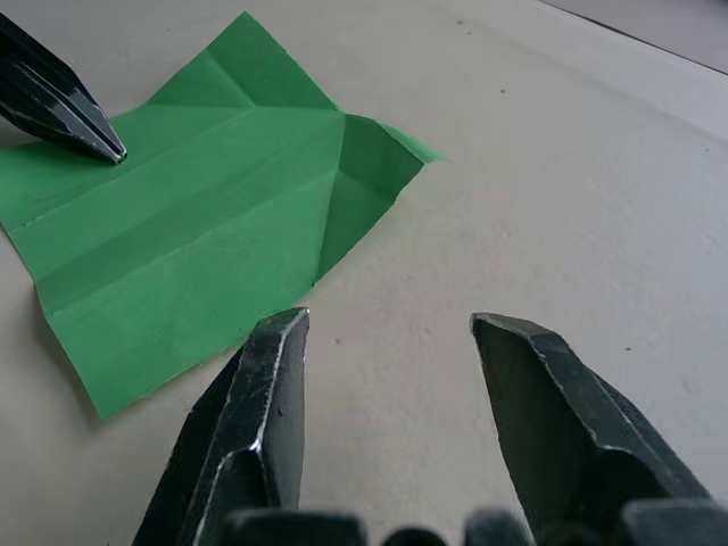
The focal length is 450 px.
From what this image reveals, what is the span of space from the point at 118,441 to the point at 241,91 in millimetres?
169

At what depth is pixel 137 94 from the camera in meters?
0.227

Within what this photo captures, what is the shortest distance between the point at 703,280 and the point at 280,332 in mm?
156

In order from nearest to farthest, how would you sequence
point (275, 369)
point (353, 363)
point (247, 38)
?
point (275, 369) → point (353, 363) → point (247, 38)

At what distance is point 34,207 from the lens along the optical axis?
0.182 m

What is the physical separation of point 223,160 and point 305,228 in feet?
0.183

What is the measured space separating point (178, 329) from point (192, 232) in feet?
0.139

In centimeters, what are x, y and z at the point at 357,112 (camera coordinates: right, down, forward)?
(-0.3, -7.5, 21.2)

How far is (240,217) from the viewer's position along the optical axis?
17.7cm

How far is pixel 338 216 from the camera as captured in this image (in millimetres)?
177

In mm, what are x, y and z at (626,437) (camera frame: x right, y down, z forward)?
(35, 23, 59)

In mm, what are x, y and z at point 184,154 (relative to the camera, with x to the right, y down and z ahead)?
(-81, -52, 201)

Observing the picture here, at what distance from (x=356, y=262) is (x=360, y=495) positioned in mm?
78

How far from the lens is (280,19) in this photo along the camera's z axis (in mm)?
262

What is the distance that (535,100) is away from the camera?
0.217 metres

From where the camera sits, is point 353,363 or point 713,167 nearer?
point 353,363

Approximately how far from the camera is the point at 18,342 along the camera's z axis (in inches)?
5.72

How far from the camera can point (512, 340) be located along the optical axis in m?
0.081

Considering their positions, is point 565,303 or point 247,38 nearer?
point 565,303

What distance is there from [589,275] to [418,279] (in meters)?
0.061

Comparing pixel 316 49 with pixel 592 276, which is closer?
pixel 592 276

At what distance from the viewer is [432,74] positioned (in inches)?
9.05

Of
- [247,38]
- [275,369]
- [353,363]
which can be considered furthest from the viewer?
[247,38]
